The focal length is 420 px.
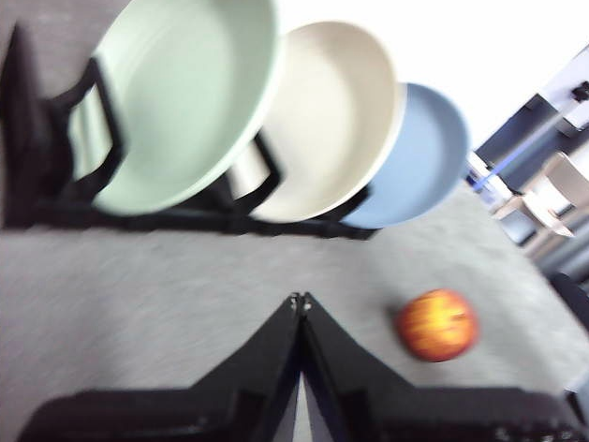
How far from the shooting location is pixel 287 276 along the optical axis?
411 millimetres

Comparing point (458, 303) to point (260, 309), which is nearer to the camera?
point (260, 309)

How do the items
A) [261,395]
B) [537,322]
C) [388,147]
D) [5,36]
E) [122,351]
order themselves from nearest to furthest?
[261,395] < [122,351] < [388,147] < [5,36] < [537,322]

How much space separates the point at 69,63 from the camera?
1.411 ft

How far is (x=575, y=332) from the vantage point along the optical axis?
79.3 centimetres

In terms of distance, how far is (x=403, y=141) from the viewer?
0.527m

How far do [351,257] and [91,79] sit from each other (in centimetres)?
32.1

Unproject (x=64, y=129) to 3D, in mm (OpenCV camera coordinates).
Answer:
(-175, -70, 328)

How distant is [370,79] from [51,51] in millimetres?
315

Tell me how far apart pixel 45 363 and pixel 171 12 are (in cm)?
27.3

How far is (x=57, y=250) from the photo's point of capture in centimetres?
29.1

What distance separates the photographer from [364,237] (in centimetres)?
54.1

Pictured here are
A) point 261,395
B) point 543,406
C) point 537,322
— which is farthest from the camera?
point 537,322

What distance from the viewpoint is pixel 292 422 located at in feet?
0.355

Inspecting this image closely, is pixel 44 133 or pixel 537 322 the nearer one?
pixel 44 133

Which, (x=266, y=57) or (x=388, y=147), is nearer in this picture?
(x=266, y=57)

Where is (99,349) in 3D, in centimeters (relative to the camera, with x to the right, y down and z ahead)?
(-12.0, 7.9, 26.4)

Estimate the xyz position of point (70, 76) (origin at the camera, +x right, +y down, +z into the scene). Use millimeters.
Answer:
(-217, -141, 419)

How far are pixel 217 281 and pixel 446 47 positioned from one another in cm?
72.7

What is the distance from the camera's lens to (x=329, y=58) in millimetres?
424

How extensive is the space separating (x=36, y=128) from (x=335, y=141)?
247 millimetres

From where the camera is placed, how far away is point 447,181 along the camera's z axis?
48.2 centimetres

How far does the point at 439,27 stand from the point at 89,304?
79.0 cm
